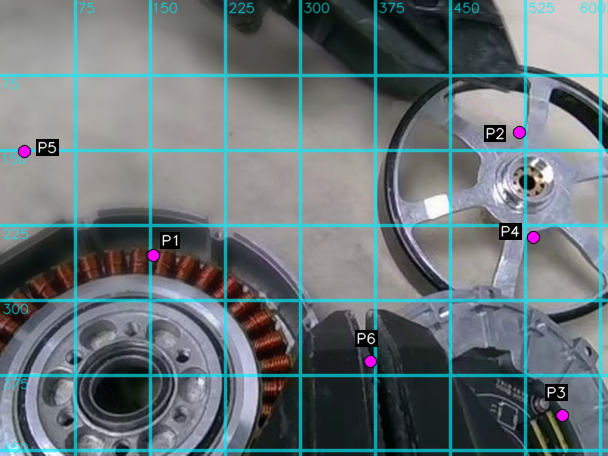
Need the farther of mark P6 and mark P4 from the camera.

mark P4

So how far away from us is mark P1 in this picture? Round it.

15 centimeters

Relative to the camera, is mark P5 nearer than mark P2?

yes

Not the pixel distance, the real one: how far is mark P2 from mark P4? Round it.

5 centimeters

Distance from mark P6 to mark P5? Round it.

14 centimeters

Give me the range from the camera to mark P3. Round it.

14 centimeters

